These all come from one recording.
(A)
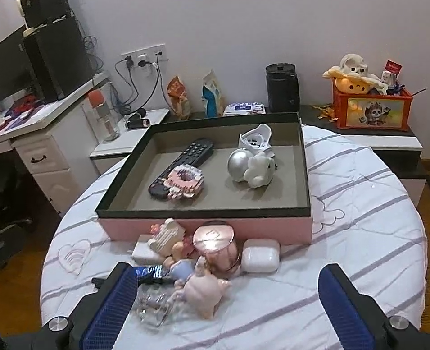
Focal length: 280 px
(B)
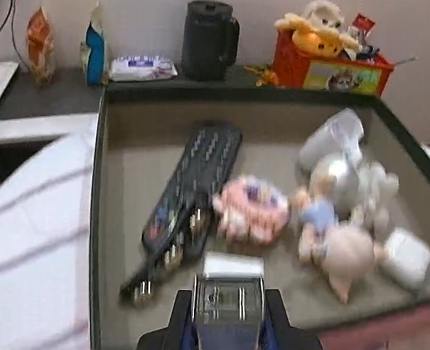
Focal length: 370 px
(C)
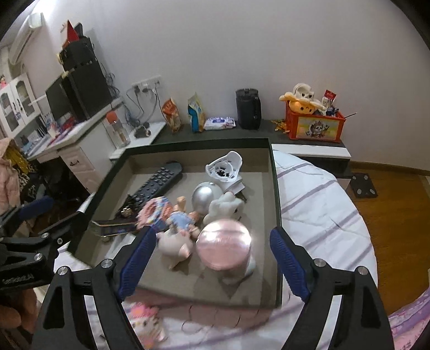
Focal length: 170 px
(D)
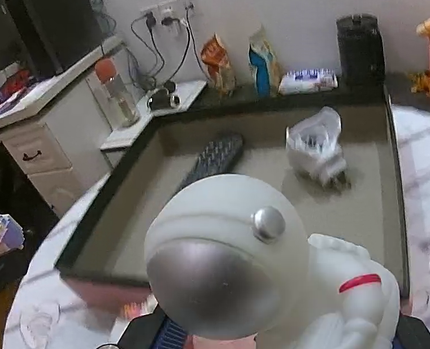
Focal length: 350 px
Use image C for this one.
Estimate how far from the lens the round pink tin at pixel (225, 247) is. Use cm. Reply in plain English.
12.8 cm from the camera.
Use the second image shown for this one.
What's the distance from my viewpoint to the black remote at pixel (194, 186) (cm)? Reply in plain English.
Depth: 28.6 cm.
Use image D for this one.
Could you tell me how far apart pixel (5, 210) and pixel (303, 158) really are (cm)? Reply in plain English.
I get 170.8 cm.
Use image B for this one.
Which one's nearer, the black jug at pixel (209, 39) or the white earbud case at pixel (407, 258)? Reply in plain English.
It's the white earbud case.
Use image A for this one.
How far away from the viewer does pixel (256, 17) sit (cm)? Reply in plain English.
Looks like 107.4 cm.
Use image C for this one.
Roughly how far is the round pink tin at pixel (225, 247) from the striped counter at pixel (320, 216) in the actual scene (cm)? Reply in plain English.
It's about 15.9 cm.
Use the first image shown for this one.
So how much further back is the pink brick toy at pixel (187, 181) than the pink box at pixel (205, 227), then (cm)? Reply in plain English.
The pink brick toy at pixel (187, 181) is farther by 10.2 cm.
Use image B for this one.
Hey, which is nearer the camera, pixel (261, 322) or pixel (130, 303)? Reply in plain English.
The nearer one is pixel (261, 322).
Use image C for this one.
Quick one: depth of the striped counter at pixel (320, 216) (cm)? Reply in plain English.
Roughly 20.2 cm.
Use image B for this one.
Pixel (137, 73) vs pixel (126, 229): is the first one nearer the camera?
No
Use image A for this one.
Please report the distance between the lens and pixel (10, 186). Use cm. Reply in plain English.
Approximately 144.8 cm.
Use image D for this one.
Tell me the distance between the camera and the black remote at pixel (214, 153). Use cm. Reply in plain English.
It's 38.5 cm away.
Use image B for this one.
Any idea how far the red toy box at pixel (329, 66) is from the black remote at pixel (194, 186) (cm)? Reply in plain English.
That's roughly 84.2 cm.
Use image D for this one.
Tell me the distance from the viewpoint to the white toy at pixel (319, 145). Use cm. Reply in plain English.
Estimated at 30.4 cm.
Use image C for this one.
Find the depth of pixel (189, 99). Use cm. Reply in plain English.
The depth is 91.0 cm.
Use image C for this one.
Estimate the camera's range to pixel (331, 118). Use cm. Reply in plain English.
The camera is 71.1 cm from pixel (331, 118).
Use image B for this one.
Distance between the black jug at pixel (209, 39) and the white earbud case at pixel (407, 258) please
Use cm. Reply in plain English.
It comes to 86.9 cm.
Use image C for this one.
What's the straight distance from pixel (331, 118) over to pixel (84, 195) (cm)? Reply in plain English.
219.5 cm
